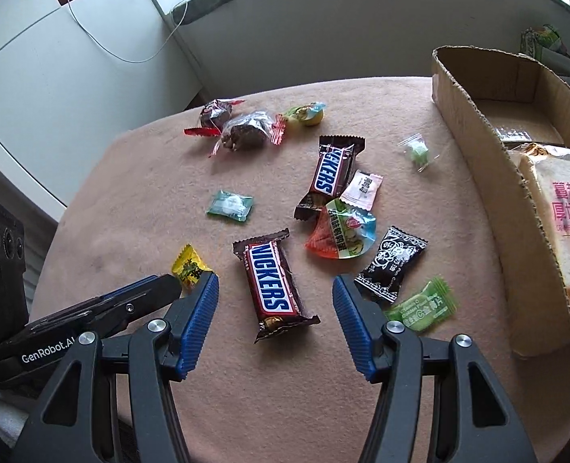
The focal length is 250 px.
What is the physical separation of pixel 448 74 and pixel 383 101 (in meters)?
0.101

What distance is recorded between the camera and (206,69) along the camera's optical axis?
2.234 ft

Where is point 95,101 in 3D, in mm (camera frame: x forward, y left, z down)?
(390, 438, -294)

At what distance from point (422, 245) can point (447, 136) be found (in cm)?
12.0

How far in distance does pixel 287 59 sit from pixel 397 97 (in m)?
0.549

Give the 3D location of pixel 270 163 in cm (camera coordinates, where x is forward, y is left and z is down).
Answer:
(22.8, 1.4, -6.3)

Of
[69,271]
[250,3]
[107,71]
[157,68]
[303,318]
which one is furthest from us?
[157,68]

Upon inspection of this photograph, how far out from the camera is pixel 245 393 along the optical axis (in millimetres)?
130

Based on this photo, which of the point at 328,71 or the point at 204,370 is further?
the point at 328,71

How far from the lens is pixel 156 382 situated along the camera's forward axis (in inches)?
2.02

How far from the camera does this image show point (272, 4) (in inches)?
18.09

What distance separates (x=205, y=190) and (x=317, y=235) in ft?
0.434

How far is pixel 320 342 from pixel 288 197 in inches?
4.54

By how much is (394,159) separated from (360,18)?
22.75 inches

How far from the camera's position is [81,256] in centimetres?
25.7

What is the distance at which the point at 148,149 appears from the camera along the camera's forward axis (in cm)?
33.6

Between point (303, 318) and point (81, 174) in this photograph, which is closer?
point (303, 318)

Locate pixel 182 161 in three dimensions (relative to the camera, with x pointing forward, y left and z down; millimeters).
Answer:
(280, 125, -85)

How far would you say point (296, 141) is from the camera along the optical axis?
0.766 ft

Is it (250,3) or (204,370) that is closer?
(204,370)

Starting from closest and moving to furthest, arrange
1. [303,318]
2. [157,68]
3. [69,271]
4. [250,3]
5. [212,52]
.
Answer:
[303,318] < [69,271] < [250,3] < [157,68] < [212,52]

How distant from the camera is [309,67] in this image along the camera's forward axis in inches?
24.75

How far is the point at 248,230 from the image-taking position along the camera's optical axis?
19.6 centimetres
